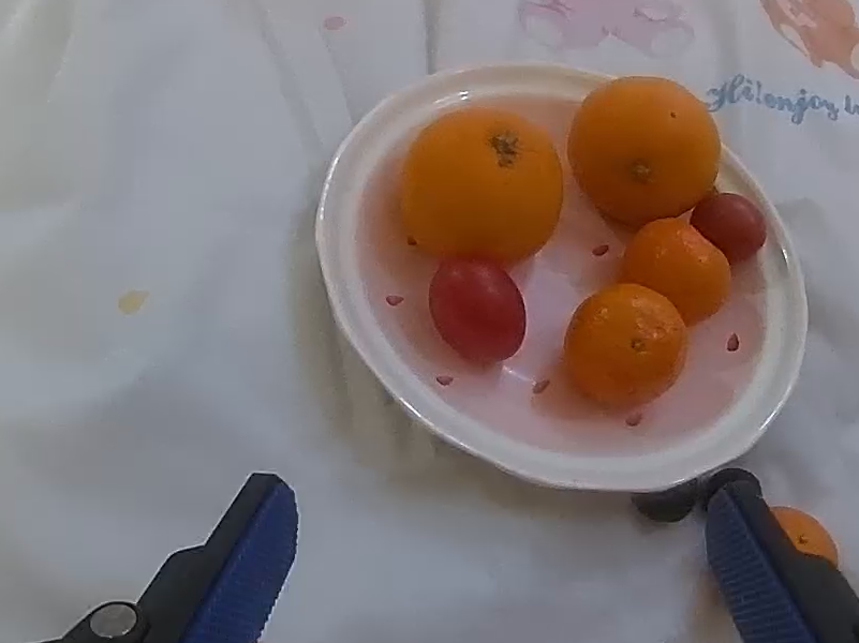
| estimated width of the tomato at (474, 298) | 3.2 centimeters. |
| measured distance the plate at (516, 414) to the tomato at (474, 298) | 4.4 centimeters. |
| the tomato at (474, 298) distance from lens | 22.1 centimeters. |
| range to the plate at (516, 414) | 23.0 centimeters. |
